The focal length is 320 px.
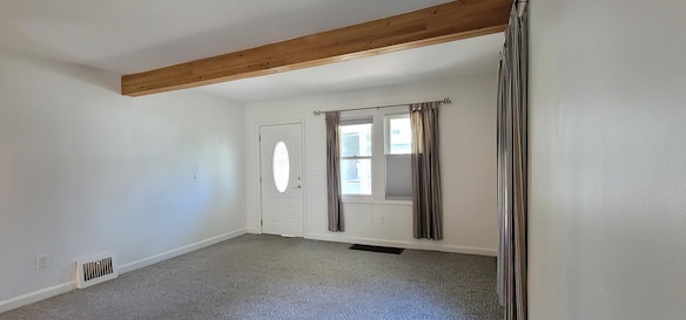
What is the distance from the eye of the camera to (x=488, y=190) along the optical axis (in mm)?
4296

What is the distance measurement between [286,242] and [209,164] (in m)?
1.76

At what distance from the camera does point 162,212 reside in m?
4.32

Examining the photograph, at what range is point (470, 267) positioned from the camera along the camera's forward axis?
12.5 feet

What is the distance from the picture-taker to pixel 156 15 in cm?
233

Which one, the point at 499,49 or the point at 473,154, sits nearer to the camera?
the point at 499,49

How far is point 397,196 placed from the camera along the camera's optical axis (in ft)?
16.0

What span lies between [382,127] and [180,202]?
3.17 meters

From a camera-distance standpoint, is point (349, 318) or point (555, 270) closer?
point (555, 270)

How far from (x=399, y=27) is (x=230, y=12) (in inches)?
49.3

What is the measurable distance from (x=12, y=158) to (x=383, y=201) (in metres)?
4.24

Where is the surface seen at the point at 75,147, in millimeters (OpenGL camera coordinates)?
(-2909, 139, -3408)

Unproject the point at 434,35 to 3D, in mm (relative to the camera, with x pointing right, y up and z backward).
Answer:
(653, 895, -2317)

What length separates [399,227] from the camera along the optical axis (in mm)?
4756

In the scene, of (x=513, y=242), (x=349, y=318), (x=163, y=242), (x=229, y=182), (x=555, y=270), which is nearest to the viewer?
(x=555, y=270)

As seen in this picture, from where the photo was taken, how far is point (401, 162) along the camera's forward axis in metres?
4.80

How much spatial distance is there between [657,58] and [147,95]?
4.80 meters

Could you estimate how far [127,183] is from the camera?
3904 millimetres

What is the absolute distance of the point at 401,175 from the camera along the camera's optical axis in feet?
15.8

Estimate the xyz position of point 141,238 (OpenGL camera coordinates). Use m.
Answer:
(-2.60, -1.02, -4.04)

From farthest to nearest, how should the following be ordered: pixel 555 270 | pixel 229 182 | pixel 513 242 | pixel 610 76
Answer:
pixel 229 182 → pixel 513 242 → pixel 555 270 → pixel 610 76

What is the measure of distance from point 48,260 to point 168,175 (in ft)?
5.21

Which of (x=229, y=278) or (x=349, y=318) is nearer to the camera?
(x=349, y=318)
